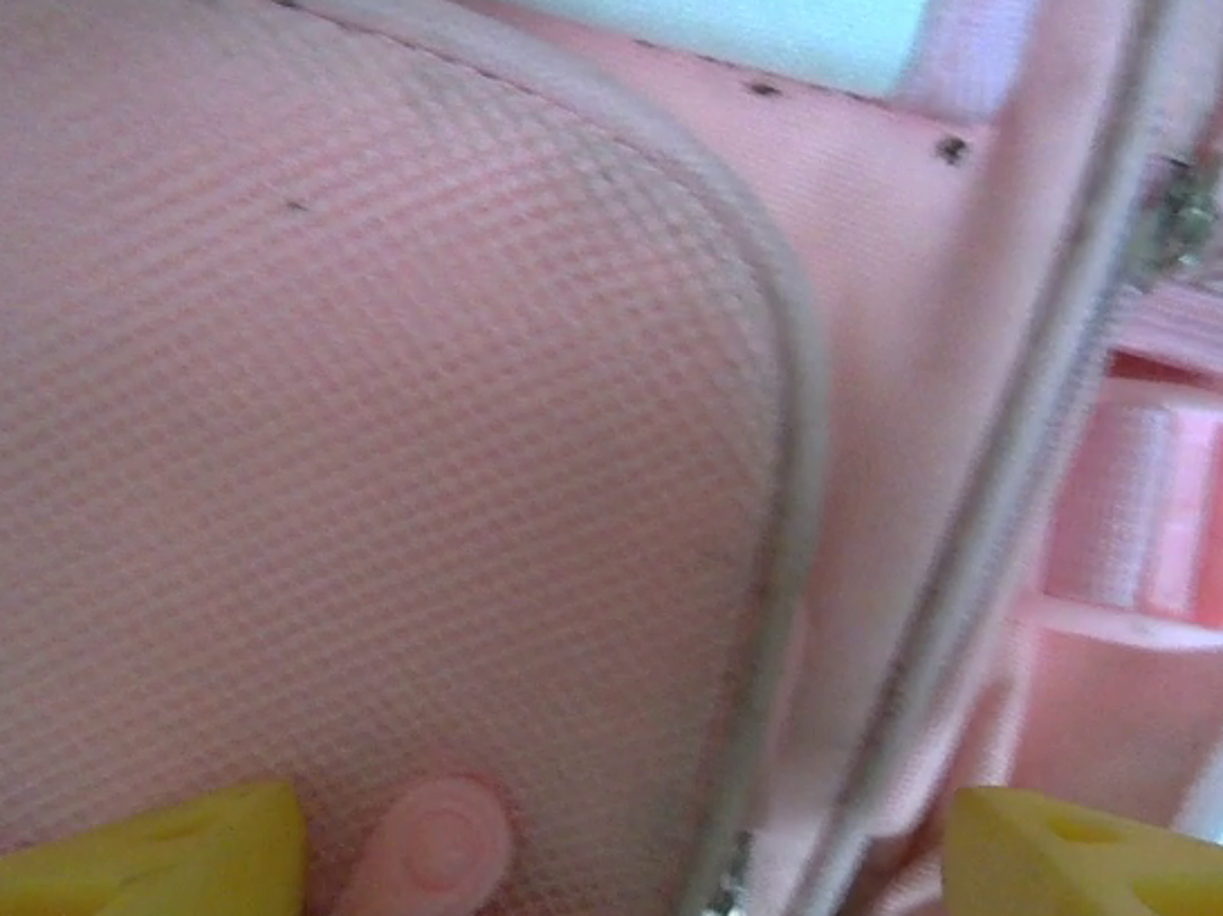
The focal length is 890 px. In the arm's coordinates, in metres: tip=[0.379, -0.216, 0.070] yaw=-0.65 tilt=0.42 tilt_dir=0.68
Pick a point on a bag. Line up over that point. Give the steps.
Bag: pixel (470, 409)
Spot straight below the gripper: (619, 822)
Gap right in the image ≈ -0.015 m
Gap up in the image ≈ 0.045 m
Image right, in the arm's axes = (cos(yaw), sin(yaw)) = (cos(-0.65), sin(-0.65)) = (0.796, -0.605)
Image up, in the arm's axes = (-sin(yaw), cos(yaw)) = (0.605, 0.796)
Move = gap right * image right + gap up * image up = -0.015 * (0.796, -0.605) + 0.045 * (0.605, 0.796) = (0.015, 0.045) m
New position = tip + move = (0.379, -0.216) + (0.015, 0.045) = (0.394, -0.171) m
Length of the move = sqrt(0.015^2 + 0.045^2) = 0.047 m
Lined up to begin with (within 0.02 m)? 0.047 >= 0.02, so no
